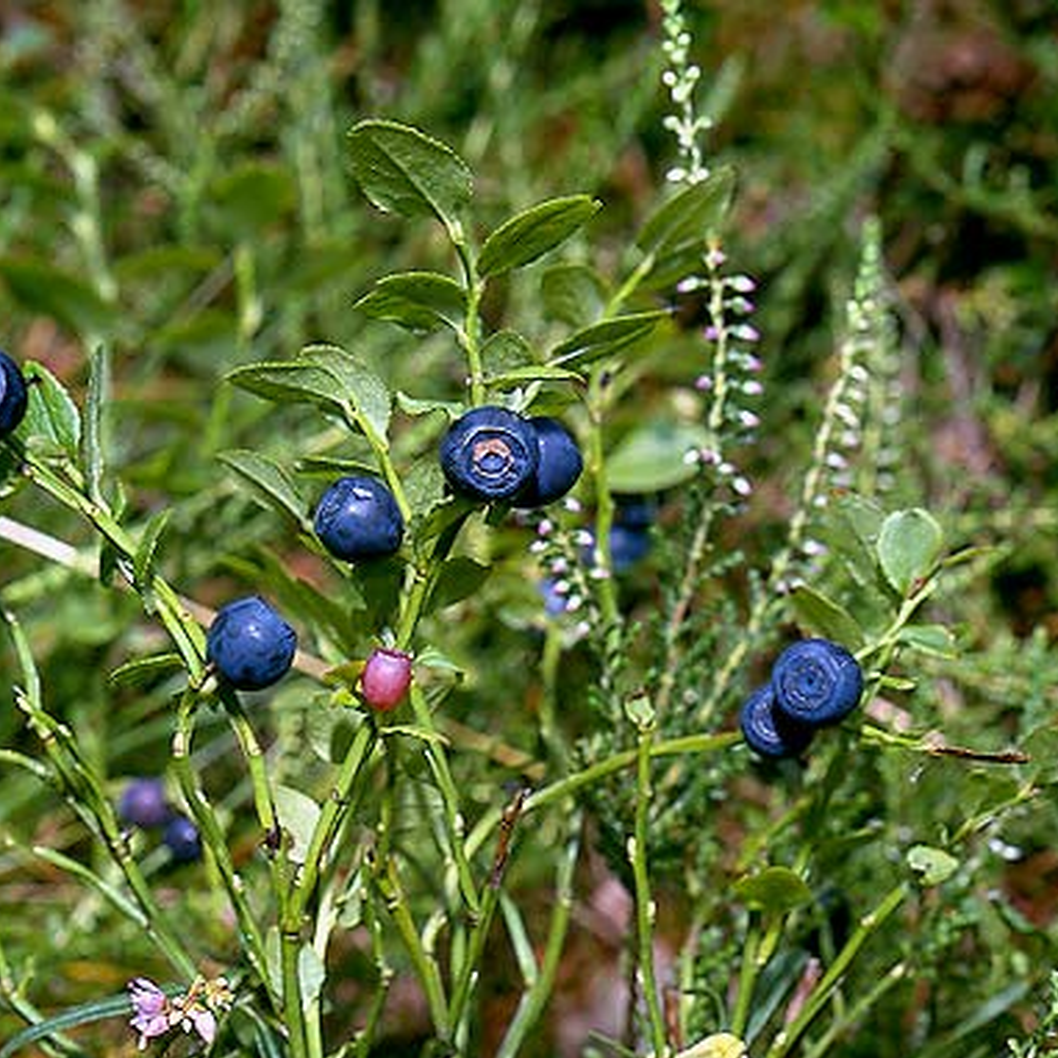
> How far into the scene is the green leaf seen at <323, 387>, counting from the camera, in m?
It's about 0.258 meters away.
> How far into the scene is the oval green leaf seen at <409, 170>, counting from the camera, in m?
It's about 0.258 meters away.
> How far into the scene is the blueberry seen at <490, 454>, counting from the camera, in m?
It's about 0.247 meters away.
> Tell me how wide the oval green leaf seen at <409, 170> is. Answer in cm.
My estimate is 0.8 centimeters.
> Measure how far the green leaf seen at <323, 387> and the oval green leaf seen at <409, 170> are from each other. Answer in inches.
My estimate is 0.8 inches.
